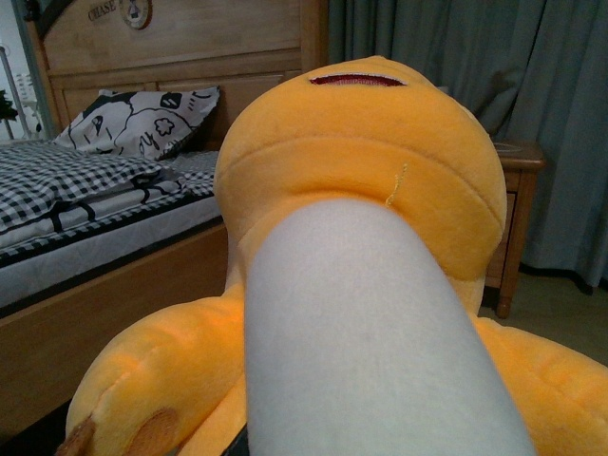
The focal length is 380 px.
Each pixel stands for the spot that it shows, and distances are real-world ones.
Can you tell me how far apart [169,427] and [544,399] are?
9.0 cm

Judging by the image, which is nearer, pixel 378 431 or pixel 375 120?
pixel 378 431

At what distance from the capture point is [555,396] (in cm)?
9.2

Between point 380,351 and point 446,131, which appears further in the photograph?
point 446,131

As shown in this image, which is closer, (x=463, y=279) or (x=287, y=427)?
(x=287, y=427)

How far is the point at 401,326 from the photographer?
6.6cm

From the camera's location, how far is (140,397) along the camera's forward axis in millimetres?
76

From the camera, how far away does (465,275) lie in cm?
11.2

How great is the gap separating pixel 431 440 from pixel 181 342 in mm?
58

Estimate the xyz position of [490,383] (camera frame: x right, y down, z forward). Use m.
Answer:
(0.031, 0.026, 0.063)

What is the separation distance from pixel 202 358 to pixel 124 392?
18 mm

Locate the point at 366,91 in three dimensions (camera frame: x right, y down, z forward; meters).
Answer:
(0.016, -0.038, 0.101)

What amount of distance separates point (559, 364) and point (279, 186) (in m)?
0.087

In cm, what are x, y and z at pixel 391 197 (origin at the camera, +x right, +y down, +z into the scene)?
(2.3, -0.9, 9.8)

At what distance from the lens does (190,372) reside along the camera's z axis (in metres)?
0.085

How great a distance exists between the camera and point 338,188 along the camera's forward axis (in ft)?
0.320

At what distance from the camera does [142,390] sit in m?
0.077

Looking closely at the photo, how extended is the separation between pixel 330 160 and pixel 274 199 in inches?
0.73

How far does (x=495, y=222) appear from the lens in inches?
4.13

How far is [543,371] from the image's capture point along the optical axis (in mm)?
98
